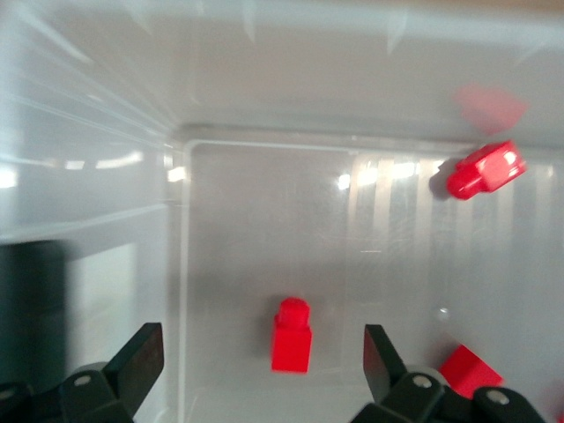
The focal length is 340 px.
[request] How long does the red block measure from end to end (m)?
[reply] Around 0.061 m.
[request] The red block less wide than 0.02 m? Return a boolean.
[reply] False
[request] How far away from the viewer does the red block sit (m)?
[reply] Around 0.273 m.
